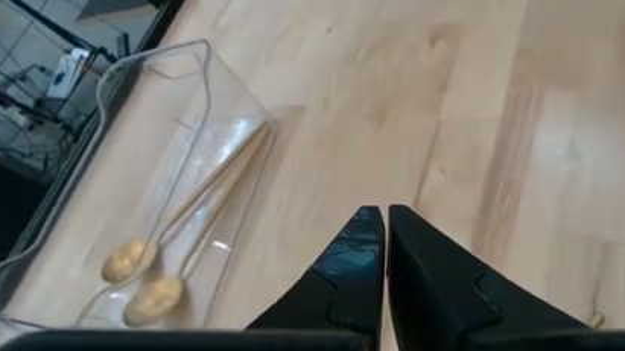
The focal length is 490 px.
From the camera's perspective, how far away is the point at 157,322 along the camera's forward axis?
42.8cm

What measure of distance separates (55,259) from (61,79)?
2.766m

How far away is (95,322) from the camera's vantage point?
484mm

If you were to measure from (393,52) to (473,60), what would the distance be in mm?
80

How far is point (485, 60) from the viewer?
0.369m

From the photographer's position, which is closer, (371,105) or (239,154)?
(371,105)

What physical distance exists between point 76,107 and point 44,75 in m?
0.530

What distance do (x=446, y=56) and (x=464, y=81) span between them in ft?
0.112

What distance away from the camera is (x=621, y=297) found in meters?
0.247

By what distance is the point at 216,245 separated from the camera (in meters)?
0.441

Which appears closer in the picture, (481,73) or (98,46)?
(481,73)

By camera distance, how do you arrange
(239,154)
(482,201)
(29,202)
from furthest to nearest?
(29,202) → (239,154) → (482,201)

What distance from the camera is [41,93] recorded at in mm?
3061

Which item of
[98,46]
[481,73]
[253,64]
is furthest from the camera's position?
[98,46]

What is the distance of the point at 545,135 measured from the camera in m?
0.312

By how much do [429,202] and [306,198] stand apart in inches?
4.31

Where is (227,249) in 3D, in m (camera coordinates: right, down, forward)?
(-0.073, 0.063, 0.431)

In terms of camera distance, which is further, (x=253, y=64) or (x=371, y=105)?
(x=253, y=64)

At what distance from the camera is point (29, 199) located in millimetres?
2443

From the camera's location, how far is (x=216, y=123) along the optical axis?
53.8cm

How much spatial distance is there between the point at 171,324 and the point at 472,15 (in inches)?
14.20

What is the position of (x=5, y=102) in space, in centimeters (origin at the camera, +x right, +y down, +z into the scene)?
(-187.7, -44.9, 303.3)

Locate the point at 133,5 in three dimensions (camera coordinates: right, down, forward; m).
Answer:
(-1.195, -1.137, 3.251)
